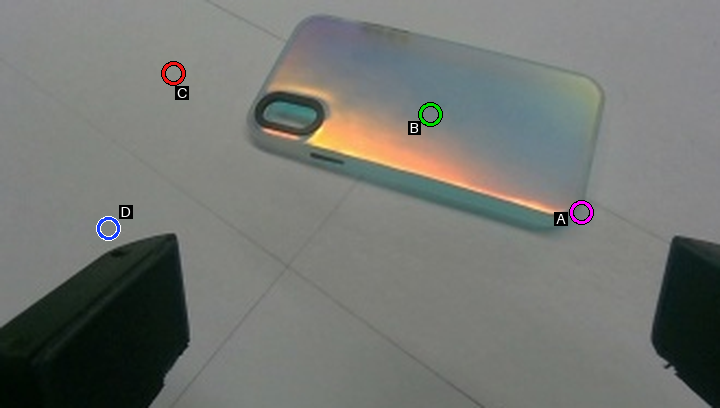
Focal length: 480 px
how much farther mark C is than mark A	5.8 centimetres
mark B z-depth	21.5 centimetres
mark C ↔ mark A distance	20.6 centimetres
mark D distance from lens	21.1 centimetres
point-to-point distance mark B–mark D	15.1 centimetres
